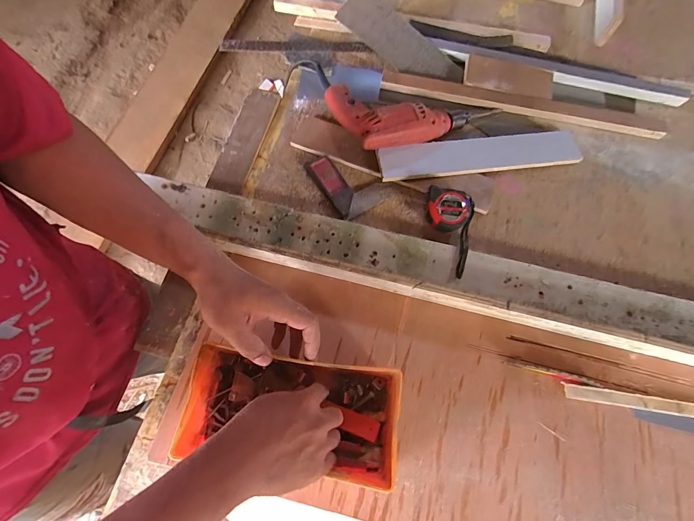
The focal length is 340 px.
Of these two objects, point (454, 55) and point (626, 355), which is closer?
point (626, 355)

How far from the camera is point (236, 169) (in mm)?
577

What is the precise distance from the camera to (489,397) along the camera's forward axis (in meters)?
0.453

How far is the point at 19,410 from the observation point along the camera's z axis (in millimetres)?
291

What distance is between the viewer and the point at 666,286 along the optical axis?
522 millimetres

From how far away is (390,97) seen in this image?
661 mm

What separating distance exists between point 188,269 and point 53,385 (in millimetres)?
163

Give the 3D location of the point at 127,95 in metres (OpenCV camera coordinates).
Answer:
(-1.094, -0.822, 1.666)

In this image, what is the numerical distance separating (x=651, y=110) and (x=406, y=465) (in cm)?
77.7

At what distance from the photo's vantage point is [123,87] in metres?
1.670

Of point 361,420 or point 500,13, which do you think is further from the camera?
point 500,13

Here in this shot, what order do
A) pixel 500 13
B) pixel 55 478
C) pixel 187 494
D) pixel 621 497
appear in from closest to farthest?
pixel 187 494
pixel 621 497
pixel 55 478
pixel 500 13

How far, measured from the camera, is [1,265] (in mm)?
246

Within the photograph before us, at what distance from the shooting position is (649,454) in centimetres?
43.5

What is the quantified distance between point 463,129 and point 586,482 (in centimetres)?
55.9

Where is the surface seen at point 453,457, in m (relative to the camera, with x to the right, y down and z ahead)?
(0.134, 0.247, 0.420)

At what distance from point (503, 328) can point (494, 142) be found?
32.9 cm

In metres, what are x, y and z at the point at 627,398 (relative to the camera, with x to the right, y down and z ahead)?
(0.382, 0.188, 0.456)

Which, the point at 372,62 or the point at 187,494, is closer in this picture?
the point at 187,494

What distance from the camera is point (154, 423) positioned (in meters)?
0.439

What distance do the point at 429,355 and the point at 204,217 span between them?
401 mm

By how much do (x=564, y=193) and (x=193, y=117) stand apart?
1.639 meters

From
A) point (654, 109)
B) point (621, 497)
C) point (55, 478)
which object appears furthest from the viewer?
point (654, 109)
